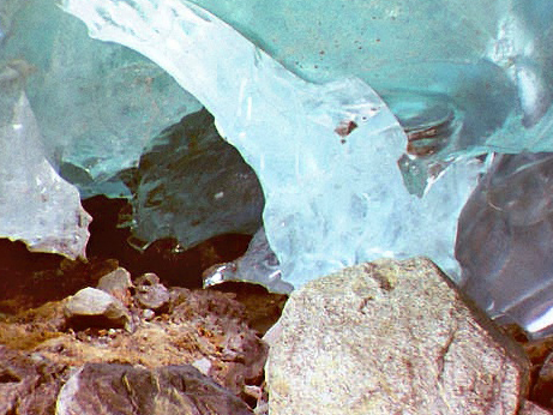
Please tell me the depth of the angular rock at (x=96, y=311) as seen from the camera.
Its depth is about 3.61 m.
Next, the distance between the surface at (x=2, y=258) and the angular rock at (x=96, y=311).
roughly 0.45 m
Along the viewing direction, how far away is the surface at (x=126, y=282)?
It's roughly 3.87 m from the lens.
